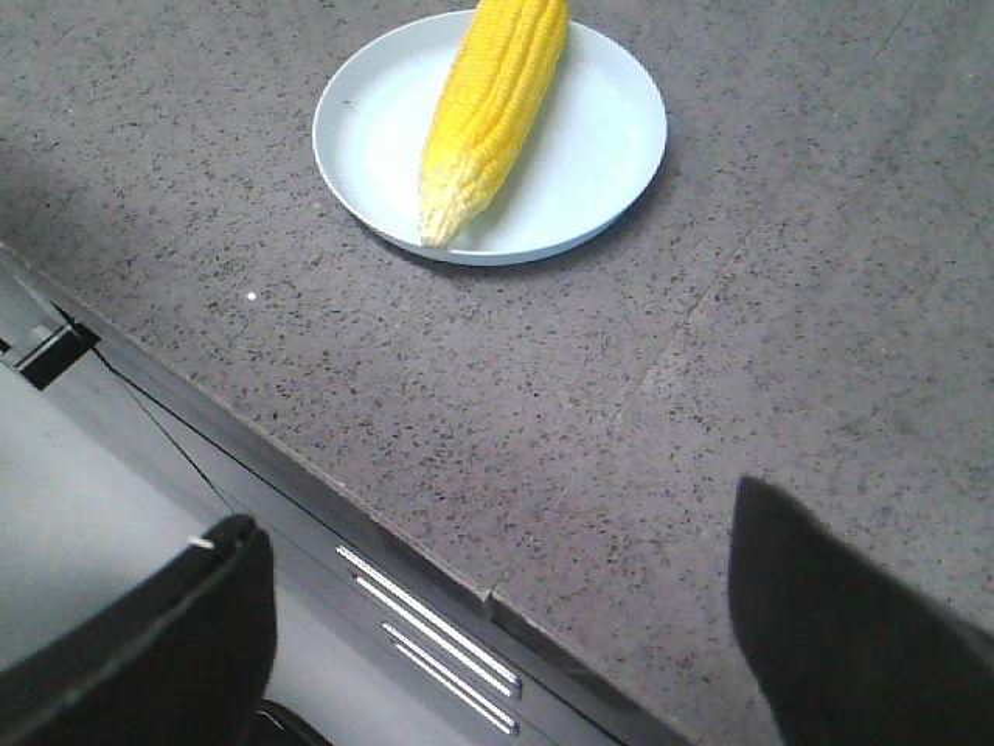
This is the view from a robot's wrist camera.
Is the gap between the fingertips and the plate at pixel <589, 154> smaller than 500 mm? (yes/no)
yes
